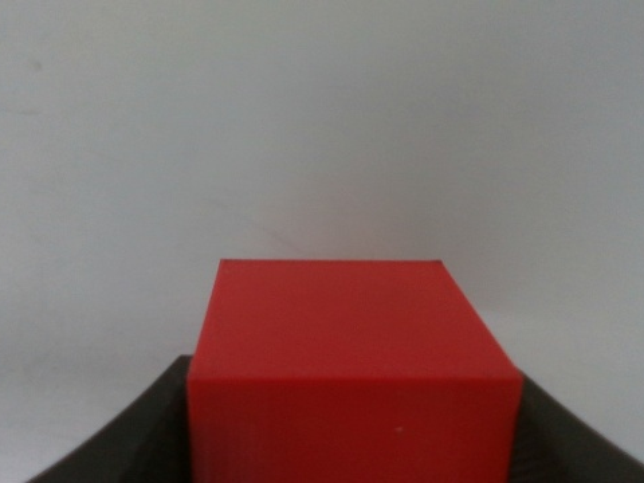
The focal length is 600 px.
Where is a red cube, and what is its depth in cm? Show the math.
Position in the image: (356, 377)
Opposite edges: (189, 371), (517, 371)
Size in the image = 517 - 189 = 328 px
Real size ≈ 5.0 cm
Depth = focal length * real size / size in the image = 600 * 5.0 / 328 = 9.1 cm
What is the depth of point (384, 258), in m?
0.168
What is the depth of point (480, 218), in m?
0.165
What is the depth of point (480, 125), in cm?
16.1
